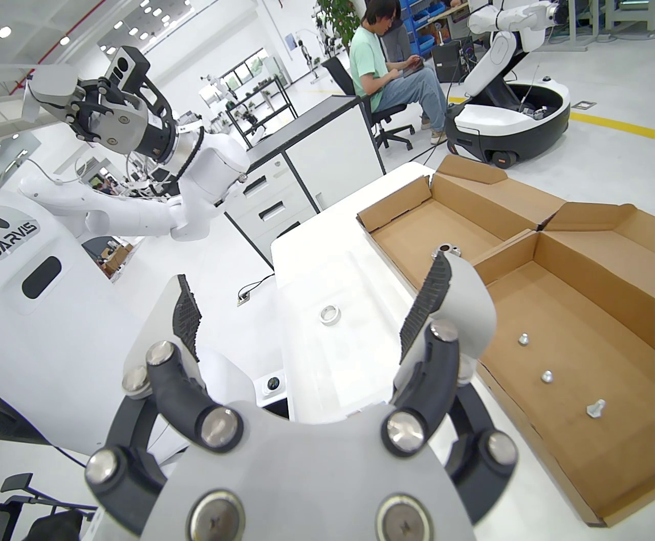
1. Compute the depth of the point at x=442, y=141 in camera coordinates.
Somewhere near 2.12 m.
2. the camera and the point at x=261, y=289 more than 1 m apart? (Y/N)
Y
3. I'd like to know the distance between the point at x=556, y=69 and the point at x=261, y=289.
Roughly 3.46 m.
4. whether the point at x=504, y=265 is farther from the viewer than the point at x=562, y=458
(Y/N)
Y
